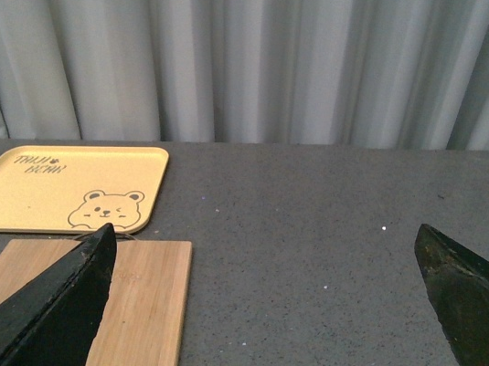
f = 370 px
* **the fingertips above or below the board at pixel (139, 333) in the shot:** above
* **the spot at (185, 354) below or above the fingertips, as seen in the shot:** below
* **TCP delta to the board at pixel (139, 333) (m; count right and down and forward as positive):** [-0.097, 0.270, 0.146]
